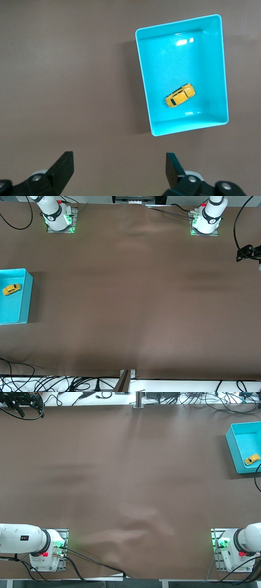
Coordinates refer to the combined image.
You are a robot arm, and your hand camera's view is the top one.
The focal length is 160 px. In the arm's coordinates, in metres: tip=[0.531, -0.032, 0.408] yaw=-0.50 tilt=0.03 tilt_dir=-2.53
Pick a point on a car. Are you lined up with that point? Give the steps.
Car: at (179, 95)
Spot straight below the gripper: (129, 98)
Offset right in the picture ≈ 0.171 m
Offset up in the picture ≈ 0.015 m
Picture right, in the arm's axes = (cos(yaw), sin(yaw)) = (cos(-0.50), sin(-0.50)) = (0.878, -0.479)
Picture up, in the arm's axes = (-sin(yaw), cos(yaw)) = (0.479, 0.878)
Move = offset right × picture right + offset up × picture up = 0.171 × (0.878, -0.479) + 0.015 × (0.479, 0.878) = (0.157, -0.069) m
Goal = tip + move = (0.531, -0.032) + (0.157, -0.069) = (0.688, -0.101) m
Distance to move = √(0.157² + (-0.069)²) = 0.171 m
Lined up (within 0.02 m)? 0.171 ≥ 0.02, so no
